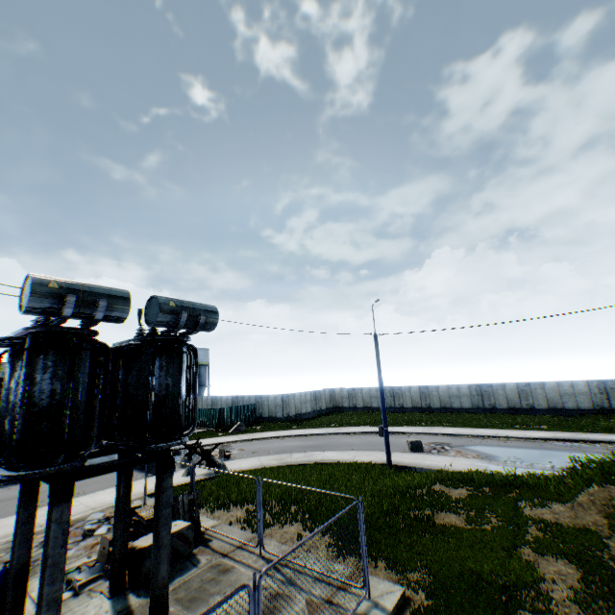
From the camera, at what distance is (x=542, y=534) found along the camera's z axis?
911 cm

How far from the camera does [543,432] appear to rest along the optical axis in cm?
2422

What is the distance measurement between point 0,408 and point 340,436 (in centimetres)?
2566

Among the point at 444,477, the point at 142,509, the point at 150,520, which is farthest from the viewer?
the point at 444,477

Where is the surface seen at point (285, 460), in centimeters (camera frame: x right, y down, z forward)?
(-144, 1021, 2048)

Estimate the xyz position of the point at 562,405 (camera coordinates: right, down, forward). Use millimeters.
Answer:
(26783, 10239, 32281)

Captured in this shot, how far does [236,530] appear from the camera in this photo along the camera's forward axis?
11.2 metres

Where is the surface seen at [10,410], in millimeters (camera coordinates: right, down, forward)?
(-6328, 2198, 6543)

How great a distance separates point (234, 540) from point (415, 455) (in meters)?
13.5

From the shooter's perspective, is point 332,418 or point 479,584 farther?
point 332,418

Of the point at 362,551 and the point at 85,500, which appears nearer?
the point at 362,551

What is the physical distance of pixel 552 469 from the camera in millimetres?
15742

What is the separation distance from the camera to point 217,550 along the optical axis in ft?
32.8

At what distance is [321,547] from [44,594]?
23.8 feet

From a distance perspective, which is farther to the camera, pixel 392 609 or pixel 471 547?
pixel 471 547

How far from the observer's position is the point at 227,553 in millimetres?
9797

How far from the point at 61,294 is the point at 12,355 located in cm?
279

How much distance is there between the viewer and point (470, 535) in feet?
30.6

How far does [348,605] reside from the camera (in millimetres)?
7238

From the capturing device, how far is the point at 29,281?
19.6 ft

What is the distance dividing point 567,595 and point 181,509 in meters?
11.3

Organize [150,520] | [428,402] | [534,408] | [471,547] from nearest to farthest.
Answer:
[471,547] < [150,520] < [534,408] < [428,402]

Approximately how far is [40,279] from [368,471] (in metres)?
16.8
